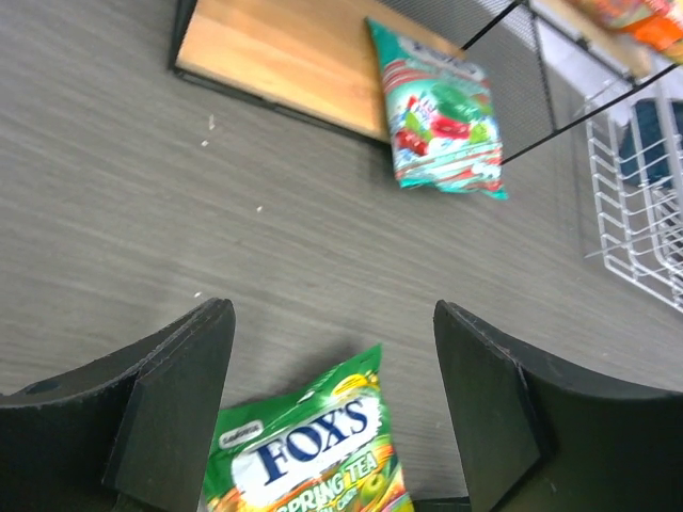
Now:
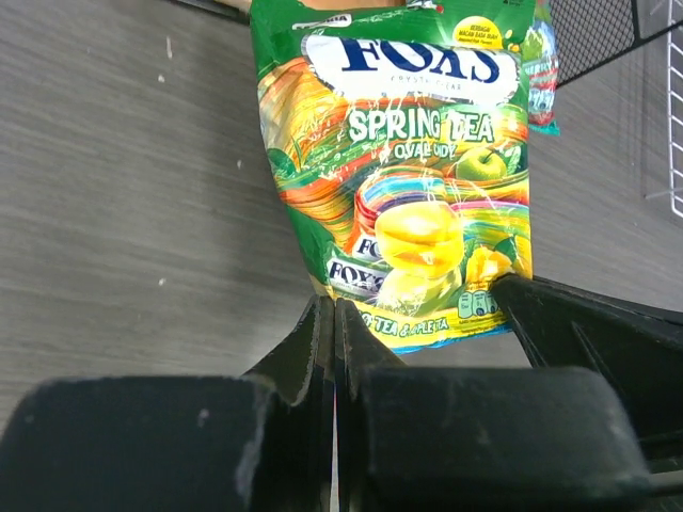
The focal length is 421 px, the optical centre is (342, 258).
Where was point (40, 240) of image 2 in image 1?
[108, 254]
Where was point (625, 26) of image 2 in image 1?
[546, 120]
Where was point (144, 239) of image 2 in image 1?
[185, 260]
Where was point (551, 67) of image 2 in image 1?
[496, 147]
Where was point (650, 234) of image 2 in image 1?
[592, 287]
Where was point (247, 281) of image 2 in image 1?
[262, 299]
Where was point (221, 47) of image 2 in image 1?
[248, 123]
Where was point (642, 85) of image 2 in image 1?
[573, 169]
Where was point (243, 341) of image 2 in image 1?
[258, 348]
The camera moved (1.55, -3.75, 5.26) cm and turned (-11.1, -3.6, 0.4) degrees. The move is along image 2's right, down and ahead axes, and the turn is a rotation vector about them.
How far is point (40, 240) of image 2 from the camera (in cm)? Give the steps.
Same point in image 1: (108, 254)
Lens distortion: small
Without the rotation = (108, 254) rotated by (11.1, 3.6, -0.4) degrees = (137, 174)
Disparity in x = 137 - 40 = 97 px
Pixels from centre = 137 - 342 = -205 px
Depth = (focal length * move right - pixels from centre * move ahead) / disparity = (421 * 1.55 - (-205) * 5.26) / 97 = (652.55 - (-1078.3)) / 97 = 1730.85 / 97 = 17.8 cm
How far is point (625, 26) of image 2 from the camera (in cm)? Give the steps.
Same point in image 1: (546, 120)
Lens distortion: small
Without the rotation = (546, 120) rotated by (11.1, 3.6, -0.4) degrees = (599, 13)
Disparity in x = 599 - 625 = -26 px
Pixels from centre = 599 - 342 = 257 px
Depth = (focal length * move right - pixels from centre * move ahead) / disparity = (421 * 1.55 - 257 * 5.26) / (-26) = (652.55 - 1351.82) / (-26) = -699.27 / (-26) = 26.9 cm
